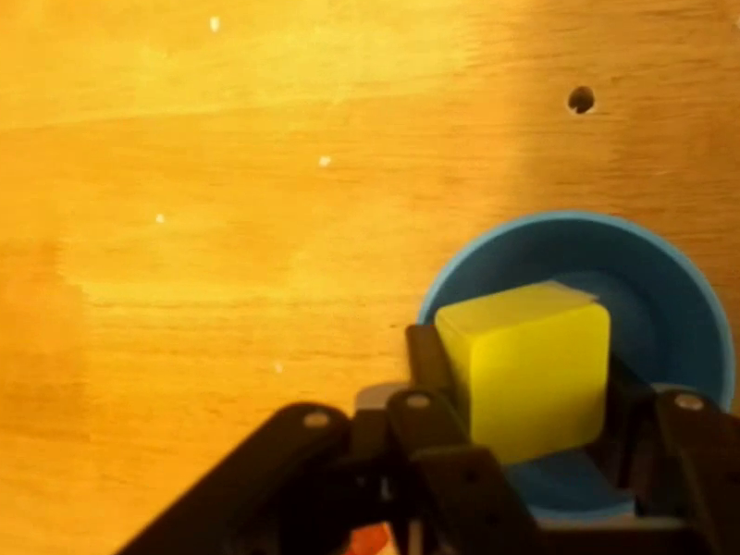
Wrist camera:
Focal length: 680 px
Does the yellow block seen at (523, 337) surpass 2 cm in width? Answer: Yes.
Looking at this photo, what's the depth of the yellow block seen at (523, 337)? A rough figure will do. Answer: 14 cm.
